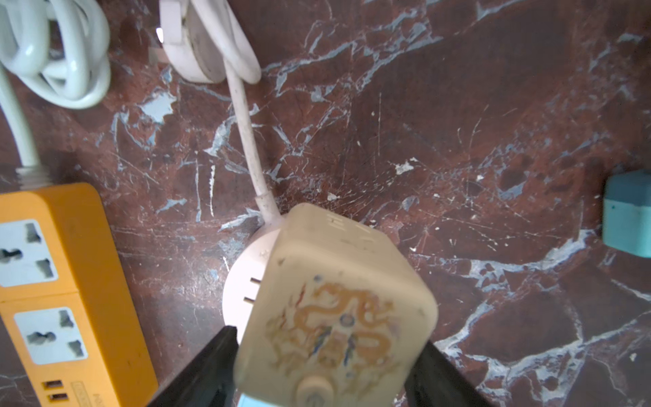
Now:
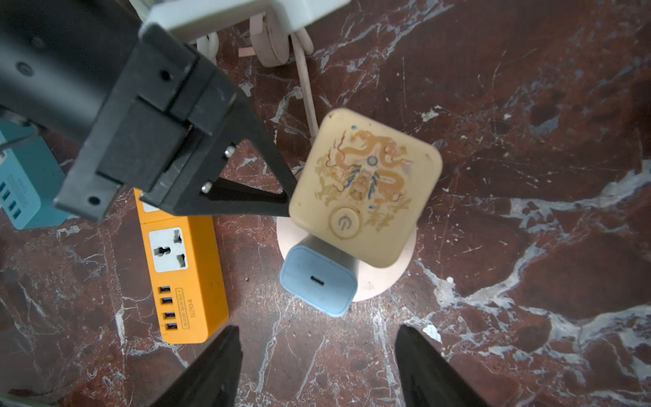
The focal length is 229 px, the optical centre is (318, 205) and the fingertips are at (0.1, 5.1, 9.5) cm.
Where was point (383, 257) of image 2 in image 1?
out of view
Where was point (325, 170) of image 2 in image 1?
[281, 335]
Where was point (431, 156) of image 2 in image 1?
[425, 310]
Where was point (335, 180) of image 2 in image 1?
[297, 346]
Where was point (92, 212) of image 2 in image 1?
out of view
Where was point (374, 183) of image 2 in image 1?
[351, 347]
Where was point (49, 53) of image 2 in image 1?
out of view
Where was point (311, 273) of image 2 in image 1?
out of view
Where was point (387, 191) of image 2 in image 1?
[369, 355]
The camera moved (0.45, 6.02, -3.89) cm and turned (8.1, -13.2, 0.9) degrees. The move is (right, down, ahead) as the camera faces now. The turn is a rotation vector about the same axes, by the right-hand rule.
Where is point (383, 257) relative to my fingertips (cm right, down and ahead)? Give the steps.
Same point in image 1: out of view, so can't triangulate
Depth by eye ≈ 10.3 cm
Right of the camera = (x − centre x) × depth / focal length = (383 − 318) × 10.3 / 229 = 2.9 cm
Down from the camera = (y − centre y) × depth / focal length = (257 − 205) × 10.3 / 229 = 2.3 cm
Offset = (right, down, depth) − fingertips = (2.9, 2.3, 10.3) − (0.1, 5.1, 9.5) = (2.8, -2.8, 0.8) cm
Between the fingers? no
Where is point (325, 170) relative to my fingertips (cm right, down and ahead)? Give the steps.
Same point in image 1: (281, 335)
Lens distortion: small
With the camera's turn undone = (281, 335) rotated by (-8.1, 13.2, -0.9) degrees = (336, 380)
Disparity in y = 380 − 170 = 210 px
Pixels from centre = 380 − 205 = 175 px
Depth = (focal length × move down − pixels from centre × move ahead) / disparity = (229 × 6.02 − 175 × (-3.89)) / 210 = (1378.58 − (-680.75)) / 210 = 2059.33 / 210 = 9.8 cm
Right of the camera = (x − centre x) × depth / focal length = (325 − 318) × 9.8 / 229 = 0.3 cm
Down from the camera = (y − centre y) × depth / focal length = (170 − 205) × 9.8 / 229 = -1.5 cm
Offset = (right, down, depth) − fingertips = (0.3, -1.5, 9.8) − (0.1, 5.1, 9.5) = (0.2, -6.6, 0.3) cm
Between the fingers? no
